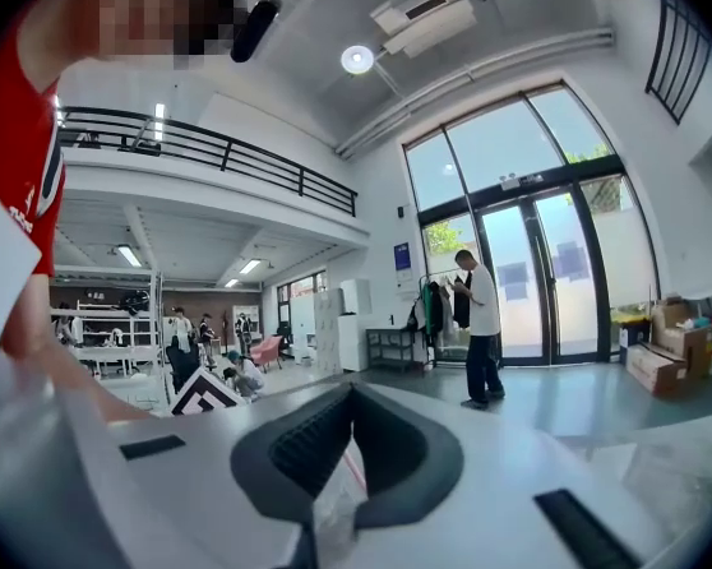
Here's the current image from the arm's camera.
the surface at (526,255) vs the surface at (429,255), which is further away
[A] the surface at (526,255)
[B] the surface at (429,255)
[B]
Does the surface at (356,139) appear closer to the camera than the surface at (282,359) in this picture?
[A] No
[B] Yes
[B]
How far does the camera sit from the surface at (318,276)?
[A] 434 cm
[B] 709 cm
[A]
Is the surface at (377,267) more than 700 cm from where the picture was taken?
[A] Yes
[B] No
[B]
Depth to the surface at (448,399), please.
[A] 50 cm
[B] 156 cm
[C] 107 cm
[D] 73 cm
[B]
